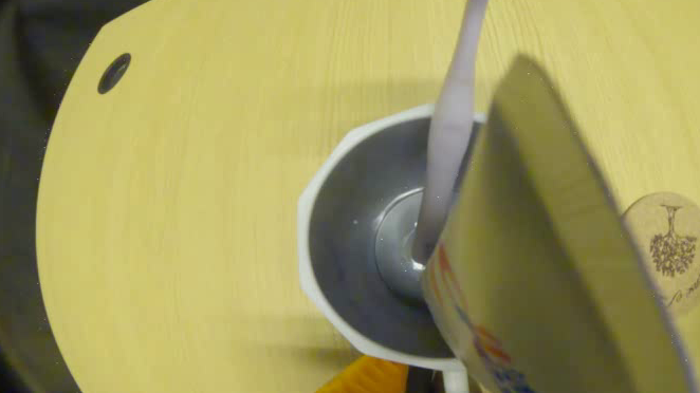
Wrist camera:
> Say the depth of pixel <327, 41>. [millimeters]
237 mm.
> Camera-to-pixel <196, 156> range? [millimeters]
234 mm.
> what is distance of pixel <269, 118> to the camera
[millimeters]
228 mm.
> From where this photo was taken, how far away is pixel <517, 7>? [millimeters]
214 mm.
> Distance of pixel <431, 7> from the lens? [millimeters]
229 mm.
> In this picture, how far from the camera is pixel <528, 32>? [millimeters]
206 mm.
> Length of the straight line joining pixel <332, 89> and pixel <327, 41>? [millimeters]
54 mm.
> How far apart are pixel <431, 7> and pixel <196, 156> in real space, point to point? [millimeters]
226 mm.
